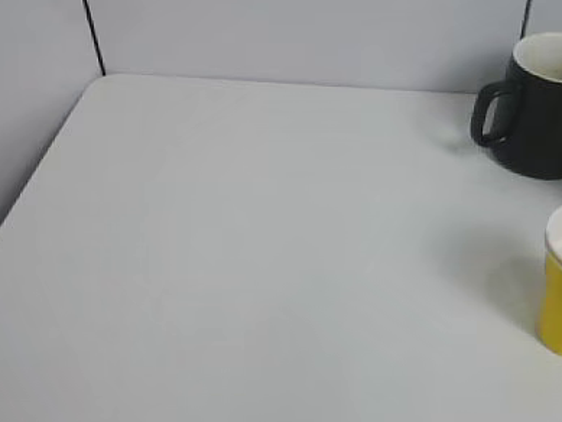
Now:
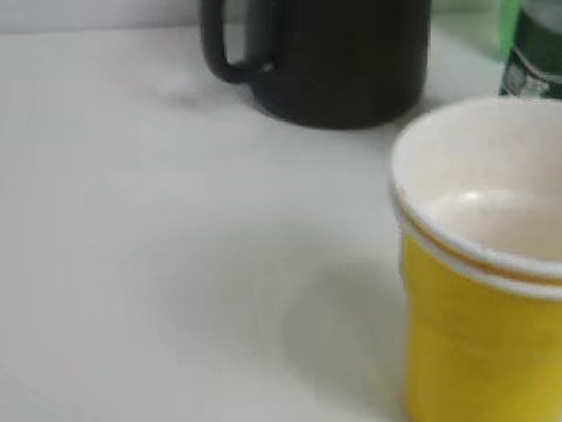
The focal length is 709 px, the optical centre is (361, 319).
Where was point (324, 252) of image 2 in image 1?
[513, 248]
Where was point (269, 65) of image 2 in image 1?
[503, 138]
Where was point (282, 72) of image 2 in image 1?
[510, 143]
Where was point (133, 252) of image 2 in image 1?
[420, 232]
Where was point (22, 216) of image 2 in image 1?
[369, 204]
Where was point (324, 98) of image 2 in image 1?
[531, 161]
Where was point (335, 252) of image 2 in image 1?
[519, 249]
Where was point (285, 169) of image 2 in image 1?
[501, 199]
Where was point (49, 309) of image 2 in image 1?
[383, 253]
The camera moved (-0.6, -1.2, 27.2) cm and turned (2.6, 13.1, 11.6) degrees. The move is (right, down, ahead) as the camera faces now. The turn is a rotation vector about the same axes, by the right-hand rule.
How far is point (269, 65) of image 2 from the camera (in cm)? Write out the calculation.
In image 1: (503, 138)
Lens distortion: small
Corrected for the turn = (503, 138) rotated by (-2.6, -13.1, -11.6) degrees = (305, 166)
Disparity in y = 166 - 65 = 101 px
Pixels from centre = 166 - 319 = -153 px
Depth = (focal length * move down - pixels from centre * move ahead) / disparity = (709 * (-1.2) - (-153) * 27.2) / 101 = (-850.8 - (-4161.6)) / 101 = 3310.8 / 101 = 32.8 cm
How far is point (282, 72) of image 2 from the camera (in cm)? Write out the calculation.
In image 1: (510, 143)
Lens distortion: small
Corrected for the turn = (510, 143) rotated by (-2.6, -13.1, -11.6) degrees = (312, 170)
Disparity in y = 170 - 72 = 98 px
Pixels from centre = 170 - 319 = -149 px
Depth = (focal length * move down - pixels from centre * move ahead) / disparity = (709 * (-1.2) - (-149) * 27.2) / 98 = (-850.8 - (-4052.8)) / 98 = 3202 / 98 = 32.7 cm
